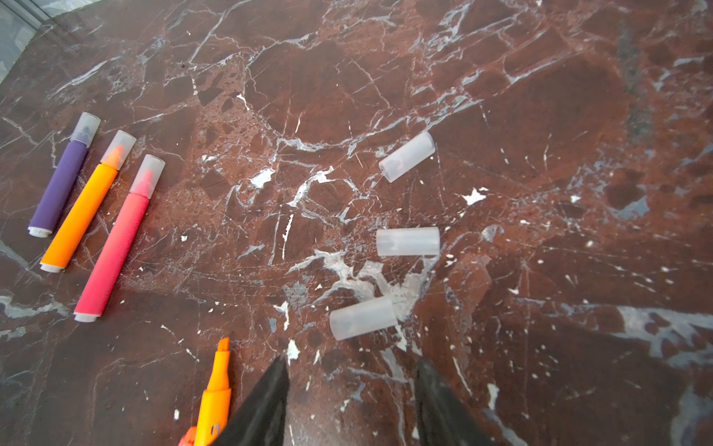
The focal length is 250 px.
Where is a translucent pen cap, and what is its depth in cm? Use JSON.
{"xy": [152, 166], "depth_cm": 22.8}
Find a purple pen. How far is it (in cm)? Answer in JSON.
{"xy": [82, 140], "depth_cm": 27.8}
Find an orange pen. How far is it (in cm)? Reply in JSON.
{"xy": [63, 246], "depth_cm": 22.1}
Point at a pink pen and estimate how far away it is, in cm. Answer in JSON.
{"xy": [107, 268], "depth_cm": 19.9}
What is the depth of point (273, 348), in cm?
15.5
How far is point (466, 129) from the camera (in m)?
0.174
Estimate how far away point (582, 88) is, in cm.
16.3
